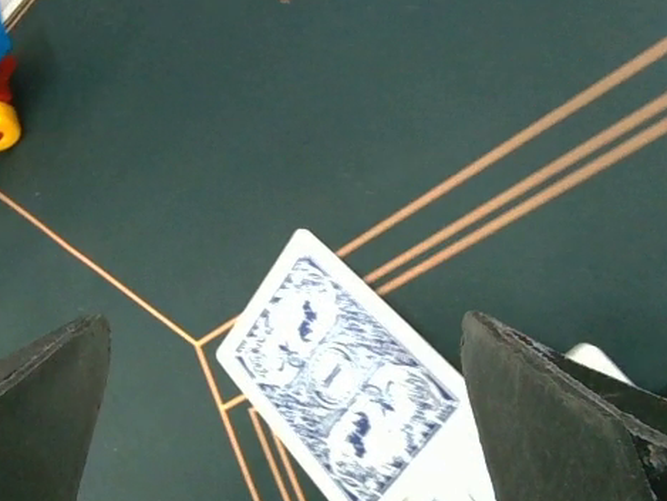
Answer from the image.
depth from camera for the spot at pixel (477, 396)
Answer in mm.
138
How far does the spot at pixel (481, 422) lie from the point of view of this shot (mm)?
135
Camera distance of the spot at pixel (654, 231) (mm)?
171
